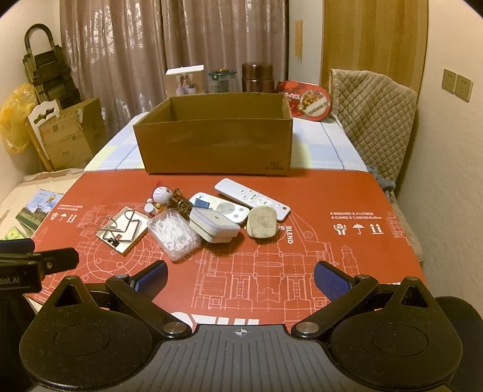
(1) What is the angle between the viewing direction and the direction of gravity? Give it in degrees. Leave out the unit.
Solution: 50
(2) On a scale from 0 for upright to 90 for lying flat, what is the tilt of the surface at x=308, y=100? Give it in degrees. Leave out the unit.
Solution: 14
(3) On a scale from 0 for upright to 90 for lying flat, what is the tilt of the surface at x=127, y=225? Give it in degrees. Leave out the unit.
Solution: 89
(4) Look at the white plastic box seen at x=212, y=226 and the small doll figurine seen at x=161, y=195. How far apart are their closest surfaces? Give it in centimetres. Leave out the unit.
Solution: 8.3
